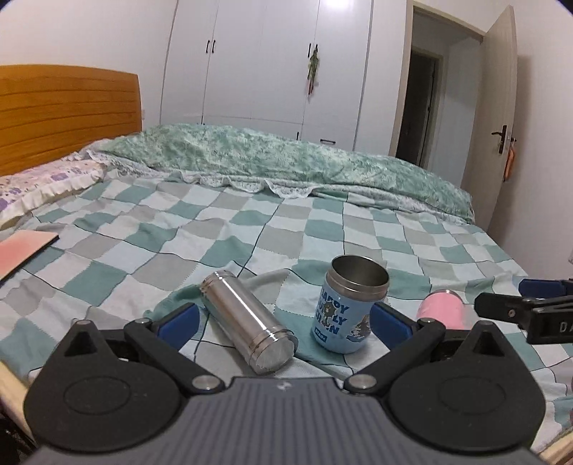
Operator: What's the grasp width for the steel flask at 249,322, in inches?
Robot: 2.4 in
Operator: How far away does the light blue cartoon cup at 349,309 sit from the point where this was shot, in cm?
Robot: 29.7 cm
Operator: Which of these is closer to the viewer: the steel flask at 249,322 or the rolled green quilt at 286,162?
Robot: the steel flask
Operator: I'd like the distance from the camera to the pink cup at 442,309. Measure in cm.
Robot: 31.6 cm
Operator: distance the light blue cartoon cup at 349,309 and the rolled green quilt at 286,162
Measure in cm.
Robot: 84.4 cm
